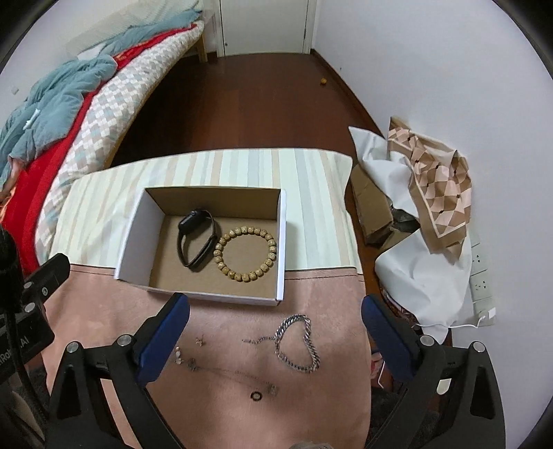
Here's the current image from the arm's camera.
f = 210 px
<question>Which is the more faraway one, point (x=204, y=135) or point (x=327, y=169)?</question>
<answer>Point (x=204, y=135) is more distant.</answer>
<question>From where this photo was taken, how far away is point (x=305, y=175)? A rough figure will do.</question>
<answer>The depth is 327 millimeters.</answer>
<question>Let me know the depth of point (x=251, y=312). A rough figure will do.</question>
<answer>Around 242 millimeters.</answer>
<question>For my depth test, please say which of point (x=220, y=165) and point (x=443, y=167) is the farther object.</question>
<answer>It would be point (x=443, y=167).</answer>
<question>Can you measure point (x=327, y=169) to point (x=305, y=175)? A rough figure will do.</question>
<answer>I get 41 millimeters.</answer>
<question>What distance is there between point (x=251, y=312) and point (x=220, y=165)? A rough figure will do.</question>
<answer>Close to 234 millimeters.</answer>
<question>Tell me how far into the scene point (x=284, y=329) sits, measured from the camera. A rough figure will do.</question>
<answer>Depth: 236 millimeters.</answer>
